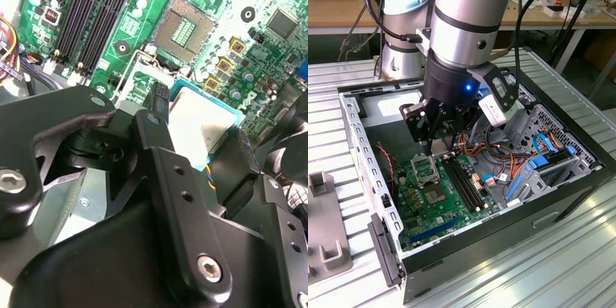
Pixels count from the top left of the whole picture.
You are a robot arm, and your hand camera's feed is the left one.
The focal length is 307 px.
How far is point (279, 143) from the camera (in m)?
0.246
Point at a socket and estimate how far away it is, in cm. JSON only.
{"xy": [184, 28], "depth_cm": 24.6}
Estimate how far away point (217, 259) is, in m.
0.070
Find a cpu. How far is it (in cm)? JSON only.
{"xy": [196, 121], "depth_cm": 15.0}
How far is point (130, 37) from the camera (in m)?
0.251
